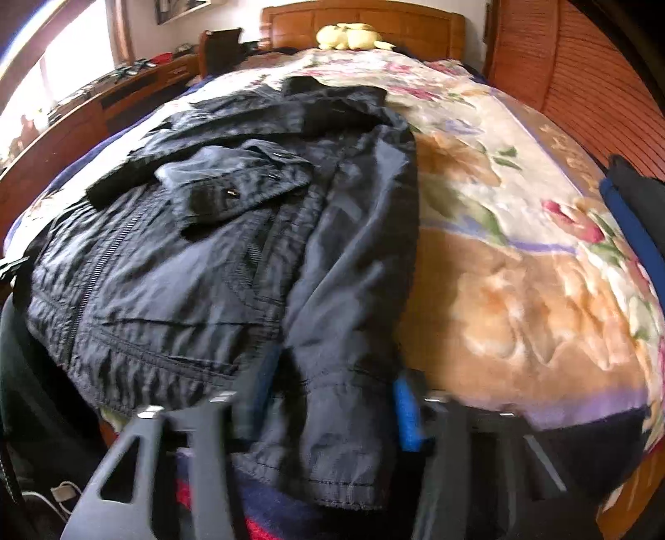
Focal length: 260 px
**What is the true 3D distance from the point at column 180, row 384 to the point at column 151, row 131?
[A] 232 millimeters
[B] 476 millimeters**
[B] 476 millimeters

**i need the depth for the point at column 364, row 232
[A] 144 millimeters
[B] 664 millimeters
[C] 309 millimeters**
[A] 144 millimeters

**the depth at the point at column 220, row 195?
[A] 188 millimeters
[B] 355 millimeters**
[A] 188 millimeters

